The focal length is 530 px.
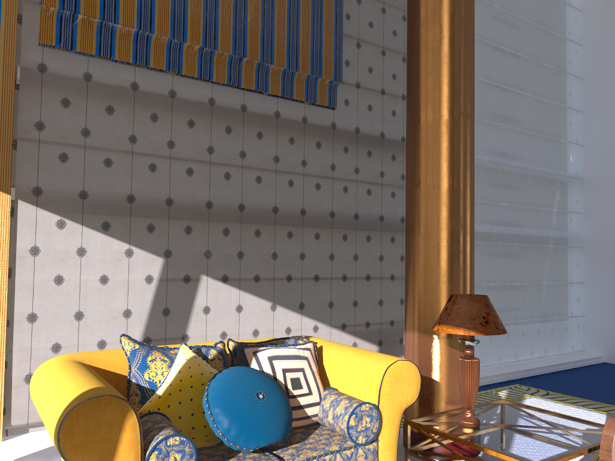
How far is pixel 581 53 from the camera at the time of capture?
25.9 feet

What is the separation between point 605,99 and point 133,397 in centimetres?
757

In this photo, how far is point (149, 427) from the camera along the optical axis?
2.31m

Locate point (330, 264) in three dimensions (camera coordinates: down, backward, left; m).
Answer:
(0.28, -5.31, -0.12)

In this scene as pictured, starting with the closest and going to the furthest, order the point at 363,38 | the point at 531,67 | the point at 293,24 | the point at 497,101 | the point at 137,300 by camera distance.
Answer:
the point at 137,300 < the point at 293,24 < the point at 363,38 < the point at 497,101 < the point at 531,67

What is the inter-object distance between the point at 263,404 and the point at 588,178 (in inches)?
272

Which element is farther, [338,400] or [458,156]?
[458,156]

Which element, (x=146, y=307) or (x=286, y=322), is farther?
(x=286, y=322)

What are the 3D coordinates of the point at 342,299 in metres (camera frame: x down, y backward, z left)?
(0.64, -5.38, -0.23)

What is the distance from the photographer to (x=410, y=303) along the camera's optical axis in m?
3.84

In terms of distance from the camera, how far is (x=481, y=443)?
10.4 m

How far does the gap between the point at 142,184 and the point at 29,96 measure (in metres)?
0.99

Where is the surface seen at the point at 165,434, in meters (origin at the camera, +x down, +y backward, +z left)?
(0.81, -2.18, 0.63)

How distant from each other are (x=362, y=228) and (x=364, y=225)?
0.05m

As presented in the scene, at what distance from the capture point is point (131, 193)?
13.8 feet

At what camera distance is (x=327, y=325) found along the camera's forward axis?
207 inches

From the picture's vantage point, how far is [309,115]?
17.1ft

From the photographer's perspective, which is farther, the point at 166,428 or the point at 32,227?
the point at 32,227

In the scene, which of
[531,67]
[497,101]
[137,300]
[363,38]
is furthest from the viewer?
[531,67]

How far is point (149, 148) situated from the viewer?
14.1 ft

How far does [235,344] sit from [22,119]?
2.29 m

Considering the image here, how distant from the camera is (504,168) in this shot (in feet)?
22.1

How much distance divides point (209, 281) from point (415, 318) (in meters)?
1.81
